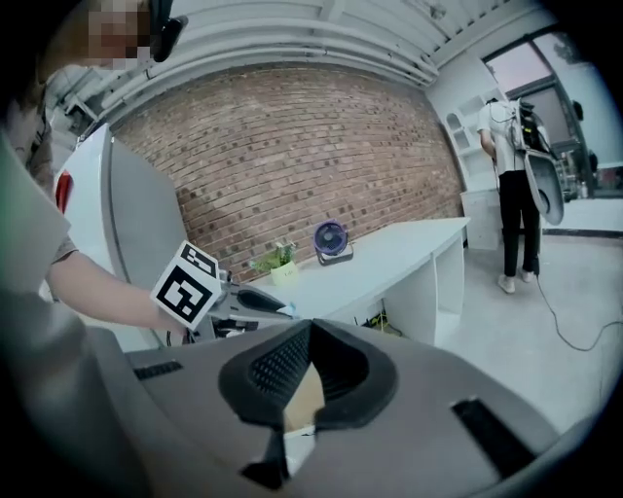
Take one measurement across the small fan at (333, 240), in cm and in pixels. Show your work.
Actual span ≈ 15.2 cm
Endpoints: (314, 246), (348, 237)
Span in the image = √((348 − 314)² + (246 − 237)²) = 35 px
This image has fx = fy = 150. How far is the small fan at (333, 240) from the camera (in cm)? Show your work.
Depth = focal length × actual span ÷ span in the image = 150 × 15.2 ÷ 35 = 65.1 cm
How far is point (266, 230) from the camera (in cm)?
86.0
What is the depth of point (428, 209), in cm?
124.8
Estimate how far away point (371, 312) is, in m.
1.008
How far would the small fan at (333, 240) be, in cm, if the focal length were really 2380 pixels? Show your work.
Depth = focal length × actual span ÷ span in the image = 2380 × 15.2 ÷ 35 = 1033.6 cm
